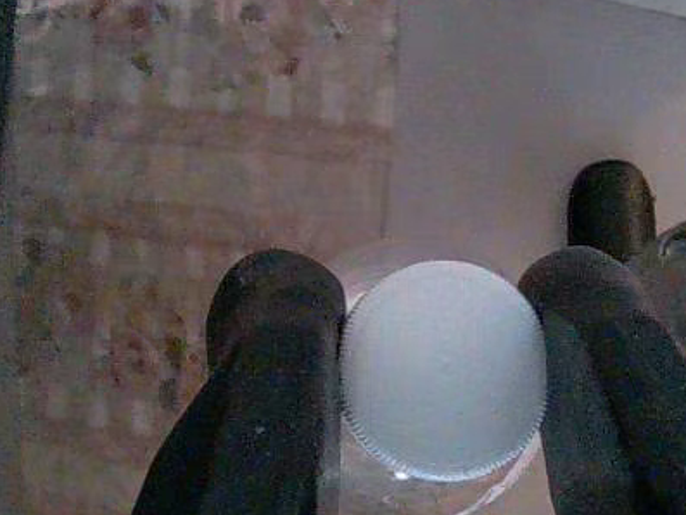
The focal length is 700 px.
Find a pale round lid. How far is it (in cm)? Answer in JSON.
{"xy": [443, 348], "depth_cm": 9.1}
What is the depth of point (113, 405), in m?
0.76
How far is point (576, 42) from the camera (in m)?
0.60
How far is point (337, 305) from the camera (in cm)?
9.7
